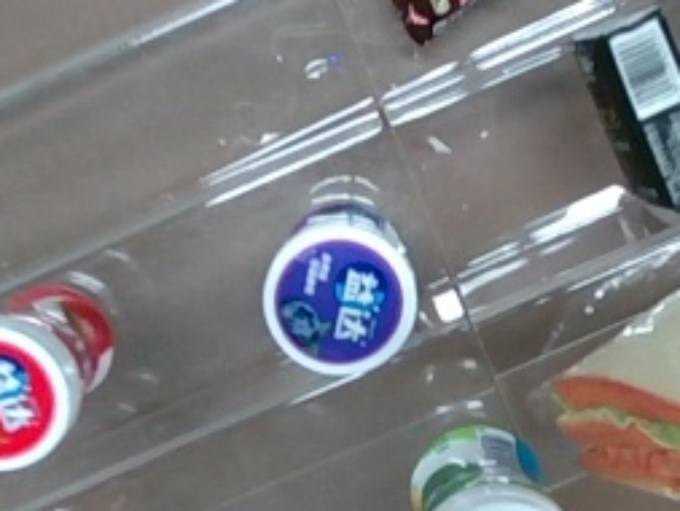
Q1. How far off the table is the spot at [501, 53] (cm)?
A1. 0.0 cm

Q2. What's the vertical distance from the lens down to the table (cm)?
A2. 52.9 cm

